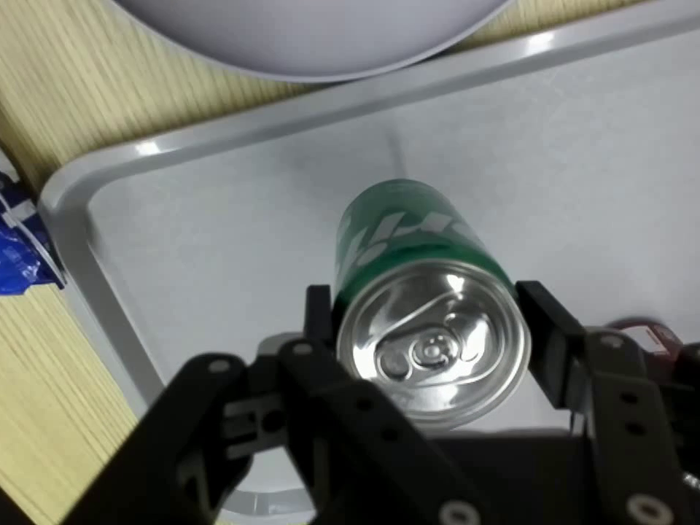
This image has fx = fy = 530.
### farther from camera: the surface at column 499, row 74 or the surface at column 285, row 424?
Of the surface at column 499, row 74 and the surface at column 285, row 424, the one with the larger depth is the surface at column 499, row 74.

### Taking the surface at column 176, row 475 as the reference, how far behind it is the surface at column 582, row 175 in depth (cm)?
The surface at column 582, row 175 is more remote from the camera than the surface at column 176, row 475 by 19.9 centimetres.

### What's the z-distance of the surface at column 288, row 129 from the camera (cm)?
Relative to the camera, the surface at column 288, row 129 sits at a depth of 26.9 centimetres.

